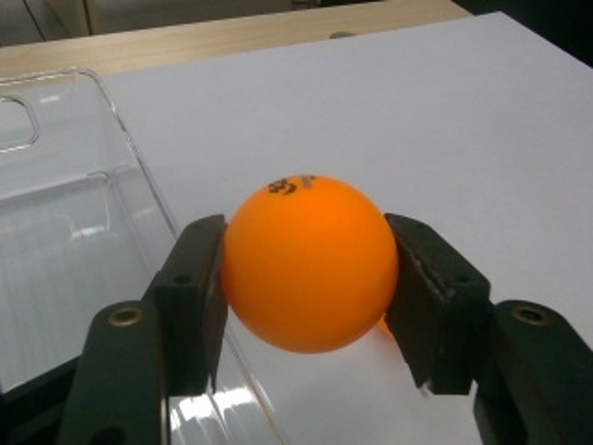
Prompt: How far back from the lens is the point at 580,306, in cm? No need to be exact.
Response: ~28 centimetres

Prompt: How far back from the lens is the point at 19,371, in cm? No need to be exact.
Response: ~18 centimetres

Prompt: How far back from the lens is the point at 69,295, in cm? No need to be exact.
Response: ~21 centimetres

Prompt: How far back from the lens is the point at 319,251, in cm? No need to be exact.
Response: ~7 centimetres

Prompt: How far back from the lens is the point at 165,314, in cm? No need to be exact.
Response: ~7 centimetres

Prompt: How far back from the lens is the point at 547,210, in cm? No need to be exact.
Response: ~33 centimetres

